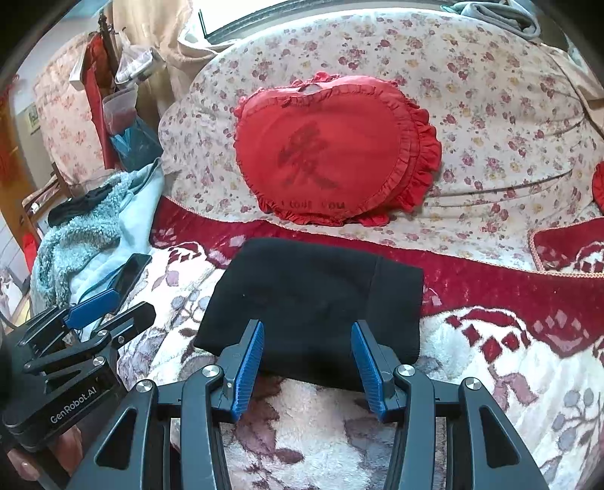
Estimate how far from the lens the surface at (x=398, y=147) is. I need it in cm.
33.3cm
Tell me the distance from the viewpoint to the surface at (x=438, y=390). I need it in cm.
6.9cm
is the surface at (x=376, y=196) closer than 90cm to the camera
yes
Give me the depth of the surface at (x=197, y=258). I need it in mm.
392mm
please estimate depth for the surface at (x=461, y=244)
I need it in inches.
13.8in
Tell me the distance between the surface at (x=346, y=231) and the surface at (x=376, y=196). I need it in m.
0.087m
